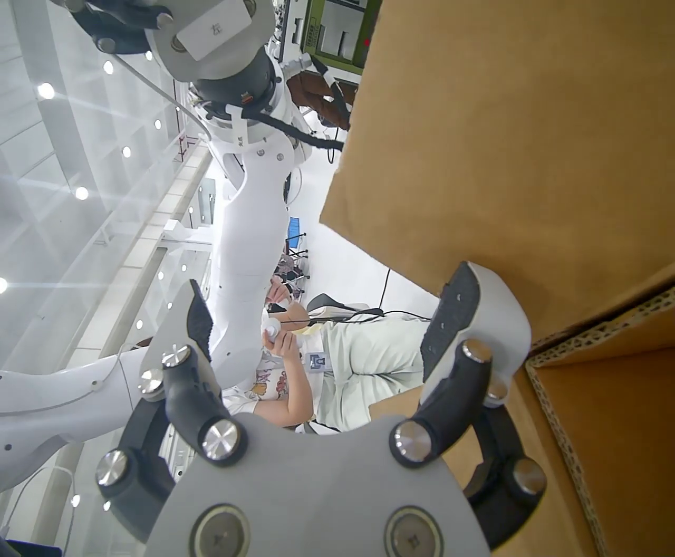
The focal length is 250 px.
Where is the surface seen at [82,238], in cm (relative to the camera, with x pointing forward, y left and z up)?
(404.0, 413.0, 52.7)

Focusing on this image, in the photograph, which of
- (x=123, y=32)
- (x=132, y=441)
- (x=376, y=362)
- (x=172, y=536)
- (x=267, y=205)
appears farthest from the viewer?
(x=376, y=362)

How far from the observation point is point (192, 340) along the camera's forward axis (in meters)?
0.09

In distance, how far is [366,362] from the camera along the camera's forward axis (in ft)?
2.64

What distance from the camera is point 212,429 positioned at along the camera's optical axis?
0.186 ft

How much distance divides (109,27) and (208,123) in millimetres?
88

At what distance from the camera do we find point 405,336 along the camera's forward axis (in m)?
0.75

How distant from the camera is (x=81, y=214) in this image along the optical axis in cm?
399.9

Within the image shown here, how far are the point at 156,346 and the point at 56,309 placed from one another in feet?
17.41

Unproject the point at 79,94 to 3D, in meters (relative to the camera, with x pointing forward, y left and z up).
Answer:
(3.515, 3.825, 2.716)

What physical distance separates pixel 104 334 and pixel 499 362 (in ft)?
17.60

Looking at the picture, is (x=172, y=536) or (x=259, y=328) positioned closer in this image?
(x=172, y=536)

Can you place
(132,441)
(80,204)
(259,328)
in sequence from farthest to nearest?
(80,204) → (259,328) → (132,441)

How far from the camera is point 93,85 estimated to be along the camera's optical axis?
3.70m

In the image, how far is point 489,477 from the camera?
62 mm

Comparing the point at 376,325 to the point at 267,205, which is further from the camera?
the point at 376,325

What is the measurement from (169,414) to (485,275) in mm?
108

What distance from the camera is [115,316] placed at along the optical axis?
4.08 m

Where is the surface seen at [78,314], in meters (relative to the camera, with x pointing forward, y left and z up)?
(3.883, 4.029, -0.713)

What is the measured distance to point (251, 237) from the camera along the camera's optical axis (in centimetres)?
27.5

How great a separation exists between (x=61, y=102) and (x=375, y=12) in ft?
15.64

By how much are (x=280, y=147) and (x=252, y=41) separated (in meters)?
0.10

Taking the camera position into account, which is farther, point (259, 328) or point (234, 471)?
point (259, 328)
